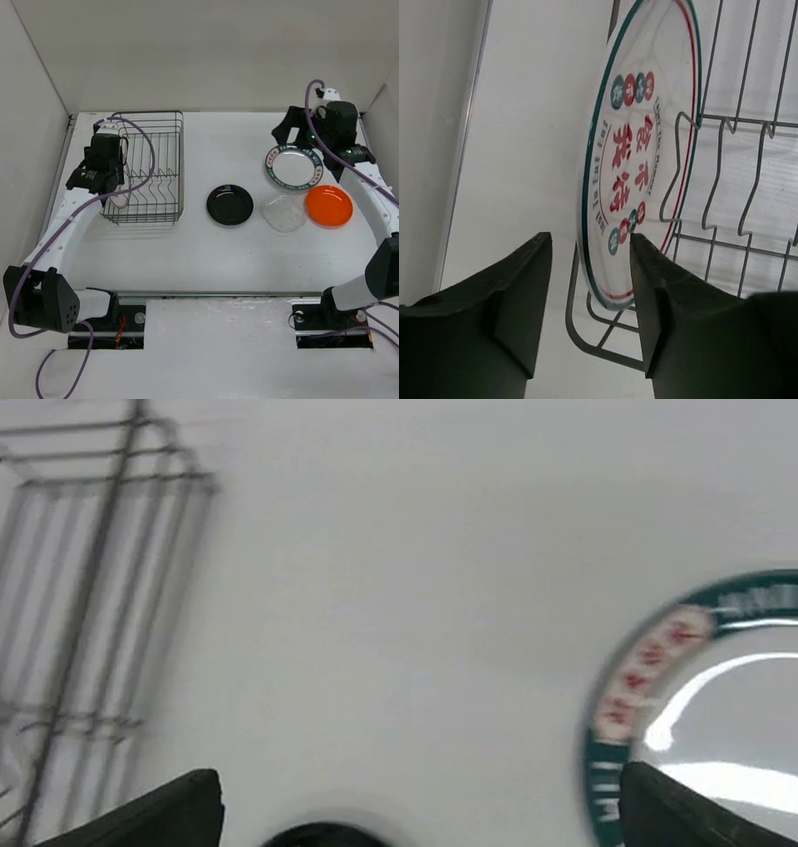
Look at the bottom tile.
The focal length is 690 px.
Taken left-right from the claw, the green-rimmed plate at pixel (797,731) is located 0.186 m to the right.
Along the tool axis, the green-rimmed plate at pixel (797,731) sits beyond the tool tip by 0.125 m.
